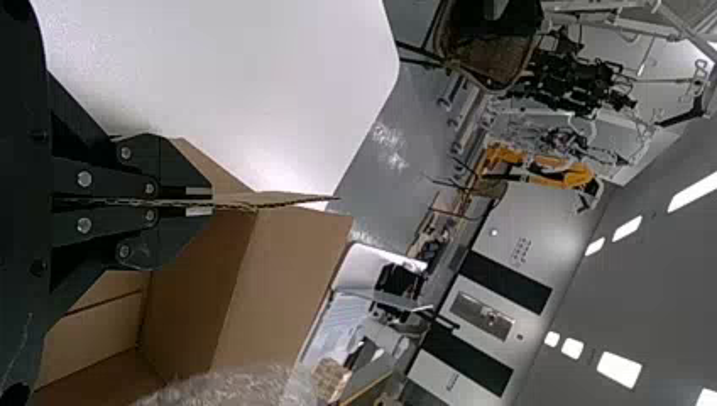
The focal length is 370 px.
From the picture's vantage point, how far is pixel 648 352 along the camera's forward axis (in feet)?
12.341

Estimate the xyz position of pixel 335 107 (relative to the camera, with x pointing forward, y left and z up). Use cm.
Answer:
(51.1, 3.2, 13.2)

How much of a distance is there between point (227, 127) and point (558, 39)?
17.236ft

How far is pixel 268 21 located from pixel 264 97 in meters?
0.076

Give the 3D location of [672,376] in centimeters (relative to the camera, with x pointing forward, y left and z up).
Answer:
(320.5, -276.3, -154.5)

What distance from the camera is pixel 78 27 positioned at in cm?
24.2

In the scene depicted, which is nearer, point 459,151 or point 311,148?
point 311,148

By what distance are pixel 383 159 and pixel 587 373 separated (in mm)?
4552

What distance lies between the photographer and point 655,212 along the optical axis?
536.7 centimetres

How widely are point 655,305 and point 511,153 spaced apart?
9.694 feet

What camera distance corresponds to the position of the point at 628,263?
550.2 centimetres

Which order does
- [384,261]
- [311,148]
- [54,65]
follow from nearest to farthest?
[54,65] → [311,148] → [384,261]

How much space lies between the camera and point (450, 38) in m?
1.757

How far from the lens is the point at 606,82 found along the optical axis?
2336 millimetres

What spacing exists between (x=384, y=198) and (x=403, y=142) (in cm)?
50.7

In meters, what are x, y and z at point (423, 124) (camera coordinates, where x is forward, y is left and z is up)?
(3.227, -0.569, 0.682)

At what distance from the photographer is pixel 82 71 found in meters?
0.253

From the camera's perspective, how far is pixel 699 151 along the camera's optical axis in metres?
4.881

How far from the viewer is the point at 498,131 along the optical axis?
501.9 cm

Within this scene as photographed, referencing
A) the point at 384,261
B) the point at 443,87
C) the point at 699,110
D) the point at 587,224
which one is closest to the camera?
the point at 384,261

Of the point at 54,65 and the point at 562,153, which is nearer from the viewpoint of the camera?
the point at 54,65

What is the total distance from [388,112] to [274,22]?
7.459 ft
